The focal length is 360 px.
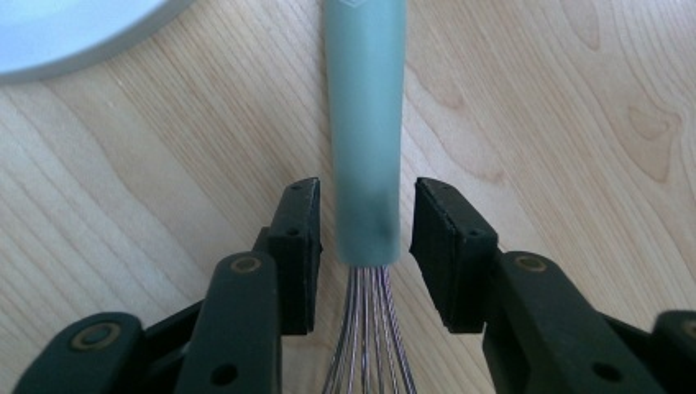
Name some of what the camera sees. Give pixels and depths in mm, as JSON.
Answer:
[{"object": "whisk", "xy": [366, 148], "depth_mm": 92}]

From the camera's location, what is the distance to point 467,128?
0.441 feet

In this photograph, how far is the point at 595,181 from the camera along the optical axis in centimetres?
14.7

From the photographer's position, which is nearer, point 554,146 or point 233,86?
point 233,86

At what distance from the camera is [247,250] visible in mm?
133

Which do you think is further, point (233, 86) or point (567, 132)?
point (567, 132)

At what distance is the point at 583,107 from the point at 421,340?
11.5cm

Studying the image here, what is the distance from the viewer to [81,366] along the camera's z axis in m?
0.05

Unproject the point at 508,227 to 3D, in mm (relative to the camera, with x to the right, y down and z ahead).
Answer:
(66, 13, 146)

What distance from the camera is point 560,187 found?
14.5cm

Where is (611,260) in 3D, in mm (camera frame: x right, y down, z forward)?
(117, 28, 157)

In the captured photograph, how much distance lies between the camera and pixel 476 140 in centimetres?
13.6

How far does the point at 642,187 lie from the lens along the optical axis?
0.495 ft

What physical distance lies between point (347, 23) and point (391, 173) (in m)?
0.04

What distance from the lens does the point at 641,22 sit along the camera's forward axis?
0.442 ft

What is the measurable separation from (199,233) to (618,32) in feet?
0.57

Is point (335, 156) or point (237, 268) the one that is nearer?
point (237, 268)

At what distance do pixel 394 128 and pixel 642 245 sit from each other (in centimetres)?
14.1
